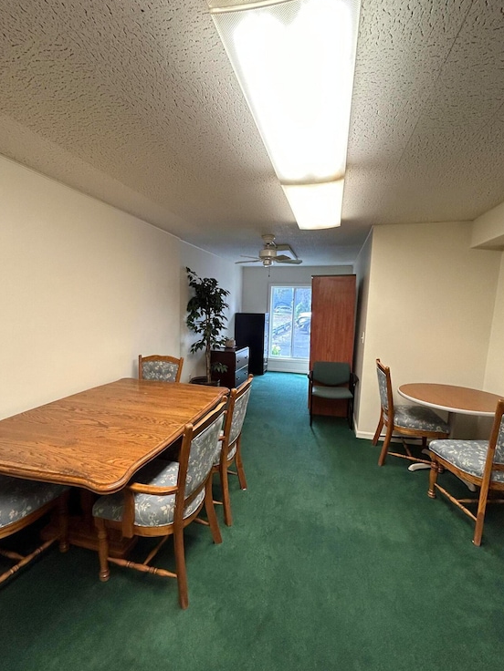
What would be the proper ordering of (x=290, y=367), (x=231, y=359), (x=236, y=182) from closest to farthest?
(x=236, y=182) → (x=231, y=359) → (x=290, y=367)

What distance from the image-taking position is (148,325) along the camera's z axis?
3355 millimetres

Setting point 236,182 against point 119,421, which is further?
point 236,182

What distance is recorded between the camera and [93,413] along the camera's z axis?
188 centimetres

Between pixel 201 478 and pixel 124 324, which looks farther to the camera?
pixel 124 324

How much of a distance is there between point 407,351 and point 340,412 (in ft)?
4.46

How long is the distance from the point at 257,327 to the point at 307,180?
182 inches

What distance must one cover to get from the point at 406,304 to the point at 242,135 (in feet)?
8.22

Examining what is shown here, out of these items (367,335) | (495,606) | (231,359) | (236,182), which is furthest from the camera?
(231,359)

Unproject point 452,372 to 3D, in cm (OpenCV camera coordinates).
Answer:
(211, 41, 322)

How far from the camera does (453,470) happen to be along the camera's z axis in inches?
84.2

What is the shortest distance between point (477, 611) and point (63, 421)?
2438 mm

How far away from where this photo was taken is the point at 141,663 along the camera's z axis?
1146mm

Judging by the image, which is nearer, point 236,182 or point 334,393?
point 236,182

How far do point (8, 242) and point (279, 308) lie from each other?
5572 millimetres

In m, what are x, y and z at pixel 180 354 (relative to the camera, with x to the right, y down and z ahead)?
(-1.04, 0.28, 4.17)

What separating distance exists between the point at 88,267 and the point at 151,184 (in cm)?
88

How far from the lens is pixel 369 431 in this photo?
11.4ft

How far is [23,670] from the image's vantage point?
109cm

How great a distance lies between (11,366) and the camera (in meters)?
1.84

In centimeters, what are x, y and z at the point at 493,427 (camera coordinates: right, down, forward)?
(146, 57, 184)

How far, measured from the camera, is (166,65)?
112 cm

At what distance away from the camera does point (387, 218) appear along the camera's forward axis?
304 cm
